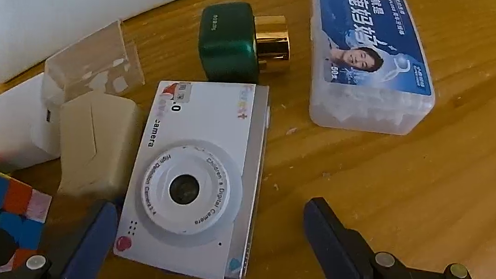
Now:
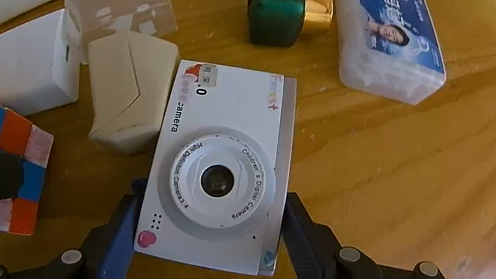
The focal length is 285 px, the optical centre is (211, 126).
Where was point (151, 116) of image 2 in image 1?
[105, 172]
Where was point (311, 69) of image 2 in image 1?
[279, 110]
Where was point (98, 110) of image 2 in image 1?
[65, 168]
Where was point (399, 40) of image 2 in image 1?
[369, 65]
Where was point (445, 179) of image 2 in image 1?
[446, 218]
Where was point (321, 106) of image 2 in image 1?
[288, 150]
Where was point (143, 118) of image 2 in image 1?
[98, 175]
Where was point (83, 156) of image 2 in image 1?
[65, 206]
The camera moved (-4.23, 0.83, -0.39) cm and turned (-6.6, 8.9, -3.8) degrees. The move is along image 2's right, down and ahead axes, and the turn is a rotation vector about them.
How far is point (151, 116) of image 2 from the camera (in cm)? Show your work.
Match in image 1: (105, 172)
Lens distortion: too large to triangulate
Depth by eye ≈ 12.0 cm
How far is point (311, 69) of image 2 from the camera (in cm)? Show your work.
Match in image 1: (279, 110)
Lens distortion: too large to triangulate
Depth by eye ≈ 15.1 cm
